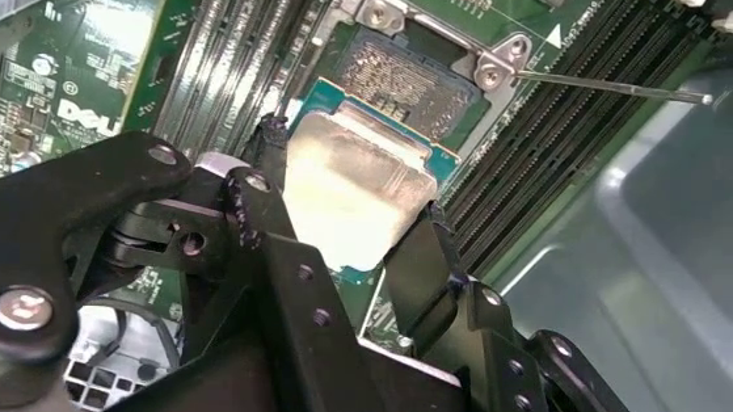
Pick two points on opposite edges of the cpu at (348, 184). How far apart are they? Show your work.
Real size ≈ 4.2 cm
Opposite edges: (286, 147), (412, 222)
Size in pixels = √((412 - 286)² + (222 - 147)²) = 147 px
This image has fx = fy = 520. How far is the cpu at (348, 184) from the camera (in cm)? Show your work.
Depth = focal length × real size / size in pixels = 520 × 4.2 / 147 = 14.9 cm
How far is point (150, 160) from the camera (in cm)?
10.0
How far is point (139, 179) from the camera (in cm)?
9.3
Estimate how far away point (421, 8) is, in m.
0.175
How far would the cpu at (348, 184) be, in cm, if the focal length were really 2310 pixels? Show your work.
Depth = focal length × real size / size in pixels = 2310 × 4.2 / 147 = 66.0 cm
